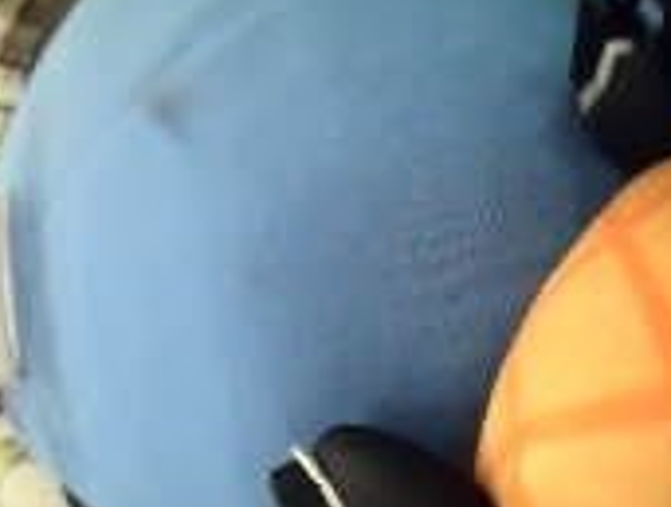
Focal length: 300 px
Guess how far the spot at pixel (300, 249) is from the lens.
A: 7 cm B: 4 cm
A
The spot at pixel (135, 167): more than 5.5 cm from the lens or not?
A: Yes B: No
A
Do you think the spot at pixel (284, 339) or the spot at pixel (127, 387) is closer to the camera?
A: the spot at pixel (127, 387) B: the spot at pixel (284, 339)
B
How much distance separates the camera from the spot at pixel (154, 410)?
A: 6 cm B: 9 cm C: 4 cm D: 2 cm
B
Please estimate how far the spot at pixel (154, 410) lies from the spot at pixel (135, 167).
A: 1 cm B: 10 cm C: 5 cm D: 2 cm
B
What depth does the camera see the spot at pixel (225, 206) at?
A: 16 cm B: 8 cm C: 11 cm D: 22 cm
B
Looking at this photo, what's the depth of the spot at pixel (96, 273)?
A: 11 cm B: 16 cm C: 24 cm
A
